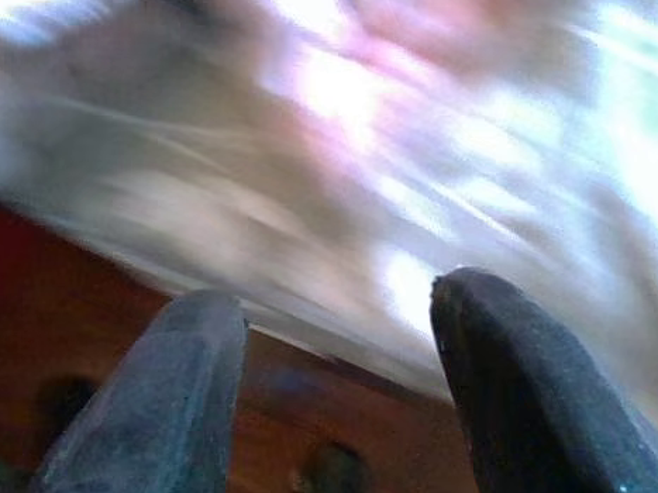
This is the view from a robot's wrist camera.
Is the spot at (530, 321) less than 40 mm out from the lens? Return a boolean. False
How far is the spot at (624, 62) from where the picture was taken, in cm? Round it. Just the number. 26
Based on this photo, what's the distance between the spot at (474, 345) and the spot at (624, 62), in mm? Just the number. 235
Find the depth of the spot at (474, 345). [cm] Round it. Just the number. 8
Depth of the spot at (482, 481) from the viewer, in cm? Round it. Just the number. 8
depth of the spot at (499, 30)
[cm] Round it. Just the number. 26
